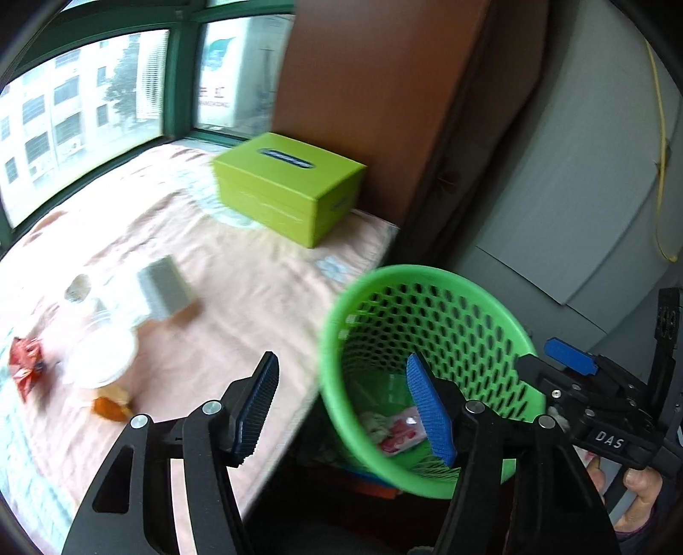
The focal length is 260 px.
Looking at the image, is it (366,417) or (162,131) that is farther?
(162,131)

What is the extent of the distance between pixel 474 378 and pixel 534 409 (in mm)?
139

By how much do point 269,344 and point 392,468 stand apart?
0.171 m

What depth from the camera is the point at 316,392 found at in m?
0.240

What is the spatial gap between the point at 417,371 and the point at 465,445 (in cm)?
4.4

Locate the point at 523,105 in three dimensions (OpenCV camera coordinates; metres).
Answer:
(0.463, -0.469, 0.417)

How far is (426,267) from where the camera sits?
0.329 meters

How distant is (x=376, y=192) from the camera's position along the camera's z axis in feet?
1.435

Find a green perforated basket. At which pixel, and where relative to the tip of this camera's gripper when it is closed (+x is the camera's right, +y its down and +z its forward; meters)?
(482, 299), offset (0.192, -0.023, 0.189)

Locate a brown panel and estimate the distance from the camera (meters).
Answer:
(375, 86), 0.311 meters

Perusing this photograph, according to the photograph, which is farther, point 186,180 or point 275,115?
point 186,180

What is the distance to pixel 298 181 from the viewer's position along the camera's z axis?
0.324 metres

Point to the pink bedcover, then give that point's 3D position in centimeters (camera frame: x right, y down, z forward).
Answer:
[239,273], at (-12.9, -2.1, 31.6)

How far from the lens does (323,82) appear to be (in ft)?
1.091

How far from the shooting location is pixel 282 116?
15.71 inches

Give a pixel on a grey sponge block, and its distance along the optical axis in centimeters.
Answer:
(164, 288), 23.0 centimeters

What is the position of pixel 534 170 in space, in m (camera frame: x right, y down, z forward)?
(0.452, -0.279, 0.442)

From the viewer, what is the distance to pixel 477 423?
6.6 centimetres

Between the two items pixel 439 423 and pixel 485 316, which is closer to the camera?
pixel 439 423

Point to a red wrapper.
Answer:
[25,354]

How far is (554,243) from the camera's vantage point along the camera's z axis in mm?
515

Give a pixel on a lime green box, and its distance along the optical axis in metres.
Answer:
(290, 184), 0.319 metres

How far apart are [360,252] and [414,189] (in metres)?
0.147
